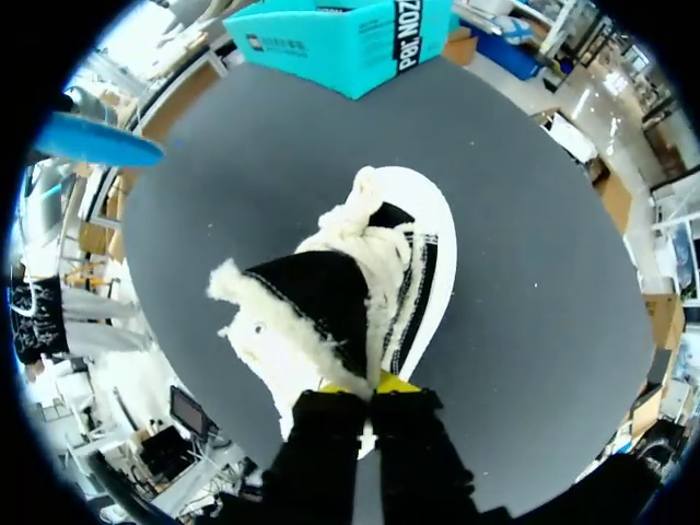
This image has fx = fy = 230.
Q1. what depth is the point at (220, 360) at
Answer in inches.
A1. Its depth is about 9.6 inches.

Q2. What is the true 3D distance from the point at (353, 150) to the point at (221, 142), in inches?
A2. About 8.9 inches apart.

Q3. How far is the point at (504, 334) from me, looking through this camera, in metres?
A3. I'd estimate 0.217 metres.

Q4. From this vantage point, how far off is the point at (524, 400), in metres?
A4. It's about 0.208 metres away.

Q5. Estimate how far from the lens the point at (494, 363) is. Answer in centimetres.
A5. The camera is 21.6 centimetres from the point at (494, 363).

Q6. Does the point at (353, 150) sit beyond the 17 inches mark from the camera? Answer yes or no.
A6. no

